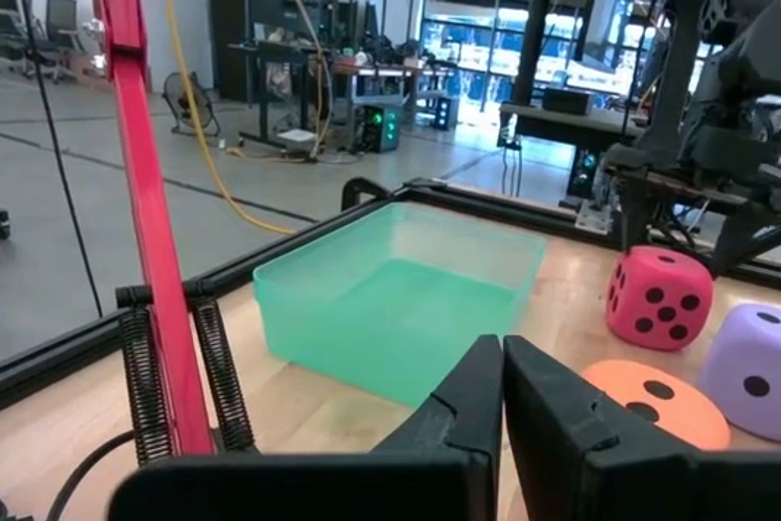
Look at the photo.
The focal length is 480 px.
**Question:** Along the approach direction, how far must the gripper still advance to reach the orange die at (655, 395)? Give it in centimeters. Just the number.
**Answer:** 13.1

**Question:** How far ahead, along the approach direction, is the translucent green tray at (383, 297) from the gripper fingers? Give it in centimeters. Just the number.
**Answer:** 34.9

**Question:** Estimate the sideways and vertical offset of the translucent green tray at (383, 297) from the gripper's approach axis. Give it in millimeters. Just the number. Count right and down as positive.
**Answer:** -87, +138

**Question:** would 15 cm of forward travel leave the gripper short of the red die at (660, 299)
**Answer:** yes

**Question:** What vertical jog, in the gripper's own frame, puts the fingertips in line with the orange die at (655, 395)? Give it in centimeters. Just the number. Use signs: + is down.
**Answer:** +10.4

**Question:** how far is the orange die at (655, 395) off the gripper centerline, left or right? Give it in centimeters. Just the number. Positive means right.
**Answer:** +10.2

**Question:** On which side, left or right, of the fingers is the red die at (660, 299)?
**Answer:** right

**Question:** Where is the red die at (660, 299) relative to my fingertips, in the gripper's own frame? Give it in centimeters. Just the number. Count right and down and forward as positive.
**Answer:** +18.5, +12.8, +32.3

